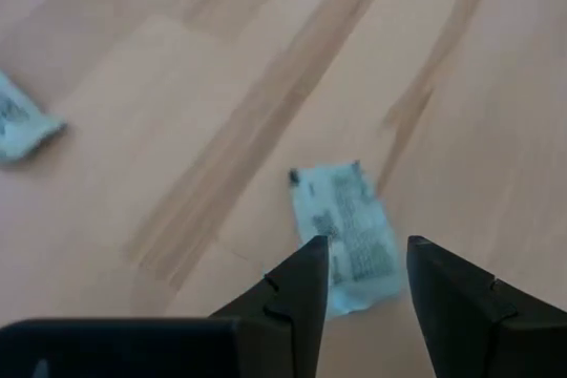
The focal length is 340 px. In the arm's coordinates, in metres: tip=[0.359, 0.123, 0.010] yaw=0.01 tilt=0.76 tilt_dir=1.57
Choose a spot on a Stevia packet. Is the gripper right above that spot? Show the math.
Stevia packet: at (344, 233)
Where the gripper would land: (363, 257)
Offset right in the image ≈ -0.007 m
Offset up in the image ≈ 0.008 m
Image right, in the arm's axes = (cos(yaw), sin(yaw)) = (cos(0.01), sin(0.01)) = (1.000, 0.010)
Image up, in the arm's axes = (-sin(yaw), cos(yaw)) = (-0.010, 1.000)
Move = offset right × image right + offset up × image up = -0.007 × (1.000, 0.010) + 0.008 × (-0.010, 1.000) = (-0.007, 0.008) m
Goal = tip + move = (0.359, 0.123) + (-0.007, 0.008) = (0.352, 0.131) m
Distance to move = √((-0.007)² + 0.008²) = 0.011 m
Lined up (within 0.02 m)? 0.011 < 0.02, so yes
